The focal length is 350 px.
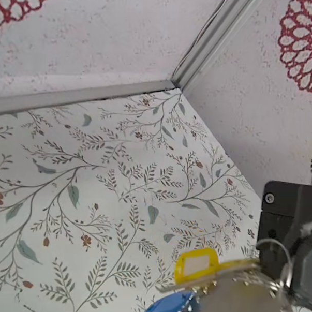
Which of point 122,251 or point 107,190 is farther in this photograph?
point 107,190

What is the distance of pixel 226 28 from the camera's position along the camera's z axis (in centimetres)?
72.2

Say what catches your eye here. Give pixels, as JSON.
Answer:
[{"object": "yellow key", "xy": [196, 265]}]

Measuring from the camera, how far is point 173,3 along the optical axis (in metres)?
0.61

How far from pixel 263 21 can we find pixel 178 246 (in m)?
0.46

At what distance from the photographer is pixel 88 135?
0.53m

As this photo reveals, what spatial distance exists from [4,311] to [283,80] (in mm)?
606

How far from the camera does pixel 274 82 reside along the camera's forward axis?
702 millimetres

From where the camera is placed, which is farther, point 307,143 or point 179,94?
point 179,94

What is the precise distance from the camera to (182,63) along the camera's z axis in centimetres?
79.1

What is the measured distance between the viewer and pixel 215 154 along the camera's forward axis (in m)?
0.69

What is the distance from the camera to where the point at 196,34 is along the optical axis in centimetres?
74.2

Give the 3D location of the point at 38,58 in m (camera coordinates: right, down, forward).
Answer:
(-0.160, -0.124, 0.516)

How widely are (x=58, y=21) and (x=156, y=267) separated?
12.93 inches

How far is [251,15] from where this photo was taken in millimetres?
707

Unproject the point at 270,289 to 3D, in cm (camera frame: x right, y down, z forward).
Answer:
(4.9, 5.4, 14.2)

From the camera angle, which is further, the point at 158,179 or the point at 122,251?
the point at 158,179

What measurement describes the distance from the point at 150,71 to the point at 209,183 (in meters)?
0.26
